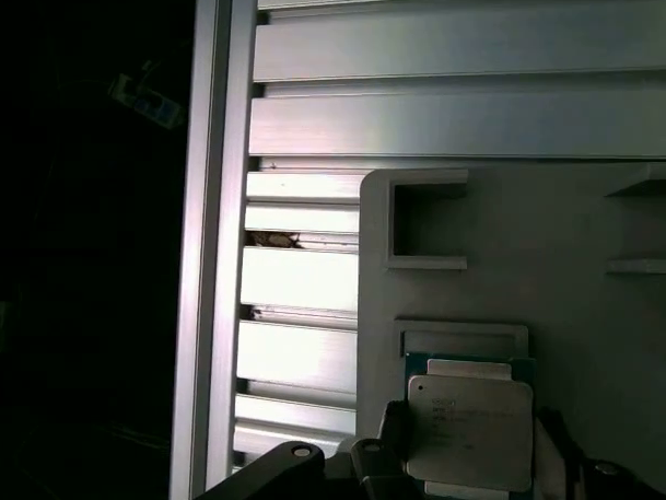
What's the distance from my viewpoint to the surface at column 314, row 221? ~0.199m.
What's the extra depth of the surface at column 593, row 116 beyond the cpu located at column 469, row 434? ~0.030m.
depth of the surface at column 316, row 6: ~0.196m.
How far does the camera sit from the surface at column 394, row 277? ~0.178m.
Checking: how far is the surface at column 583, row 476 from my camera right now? ~0.107m.
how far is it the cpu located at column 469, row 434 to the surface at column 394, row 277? ~0.065m.
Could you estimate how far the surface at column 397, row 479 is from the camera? ~0.099m.
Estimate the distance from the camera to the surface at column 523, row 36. ~0.177m.
